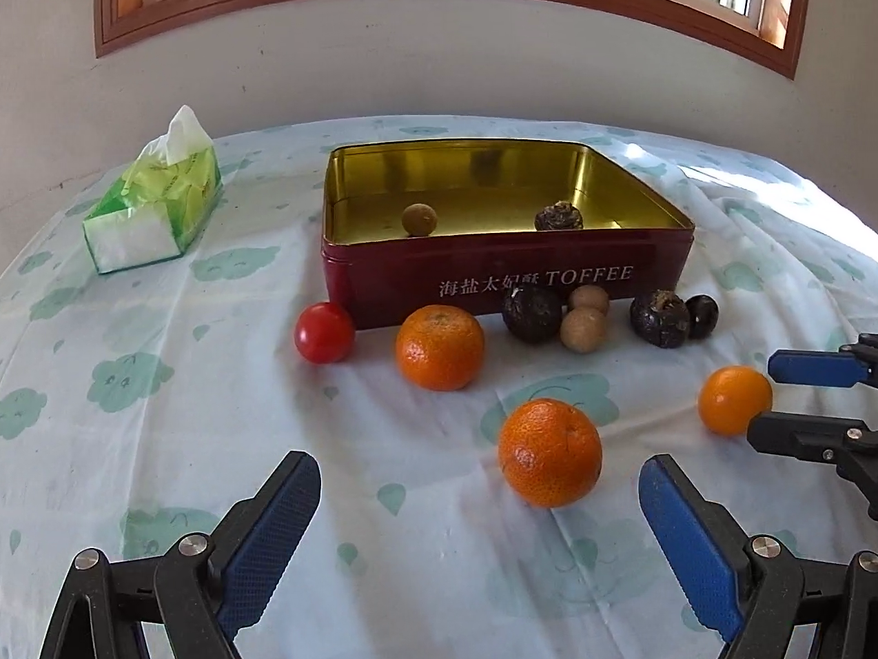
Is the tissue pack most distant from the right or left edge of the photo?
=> right
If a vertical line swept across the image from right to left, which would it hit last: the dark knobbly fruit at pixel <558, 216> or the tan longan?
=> the tan longan
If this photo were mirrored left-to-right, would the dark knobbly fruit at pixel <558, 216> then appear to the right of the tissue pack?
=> no
